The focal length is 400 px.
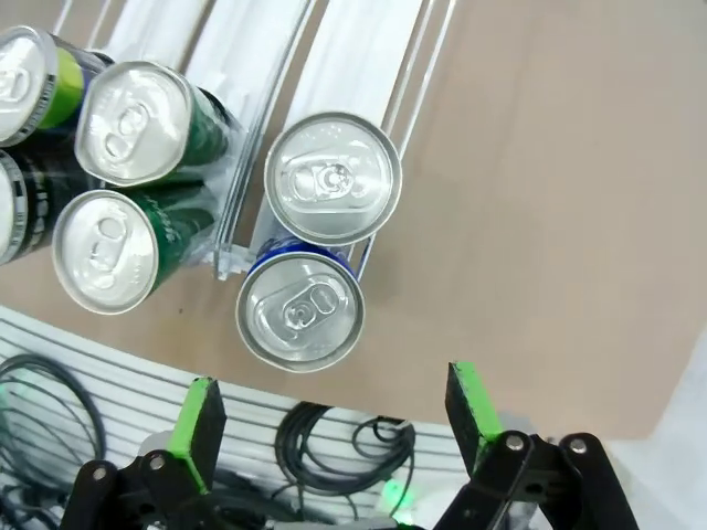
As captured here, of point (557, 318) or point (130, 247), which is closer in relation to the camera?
point (130, 247)

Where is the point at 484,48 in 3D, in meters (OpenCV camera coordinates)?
(0.102, -0.182, 0.270)

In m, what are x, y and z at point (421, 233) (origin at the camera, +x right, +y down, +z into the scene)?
(0.050, -0.033, 0.300)

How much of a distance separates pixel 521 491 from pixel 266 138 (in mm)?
252

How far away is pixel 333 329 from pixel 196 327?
17.9cm

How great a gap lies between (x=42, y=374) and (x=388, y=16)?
58.6 cm

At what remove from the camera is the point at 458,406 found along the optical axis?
0.403 ft

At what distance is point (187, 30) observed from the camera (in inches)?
9.06

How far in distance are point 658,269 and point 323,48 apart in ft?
1.317

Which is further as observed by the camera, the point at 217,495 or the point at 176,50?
the point at 217,495

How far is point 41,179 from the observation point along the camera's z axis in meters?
0.140

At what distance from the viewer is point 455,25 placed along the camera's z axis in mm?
263

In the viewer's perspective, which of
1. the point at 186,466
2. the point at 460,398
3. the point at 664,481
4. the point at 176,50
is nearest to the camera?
the point at 186,466

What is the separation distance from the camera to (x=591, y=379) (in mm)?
369

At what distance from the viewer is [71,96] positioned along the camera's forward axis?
132 millimetres

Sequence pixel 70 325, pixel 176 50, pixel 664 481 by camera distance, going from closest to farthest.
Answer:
pixel 176 50
pixel 70 325
pixel 664 481

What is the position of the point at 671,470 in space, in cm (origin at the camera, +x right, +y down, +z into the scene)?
(116.9, 71.9, 101.6)

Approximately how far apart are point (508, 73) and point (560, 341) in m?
0.249

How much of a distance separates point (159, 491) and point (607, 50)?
1.449 ft

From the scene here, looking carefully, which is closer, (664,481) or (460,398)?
(460,398)

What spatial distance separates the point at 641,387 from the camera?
39.2cm

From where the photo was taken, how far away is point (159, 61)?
0.761 ft

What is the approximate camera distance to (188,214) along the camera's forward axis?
18.9 centimetres
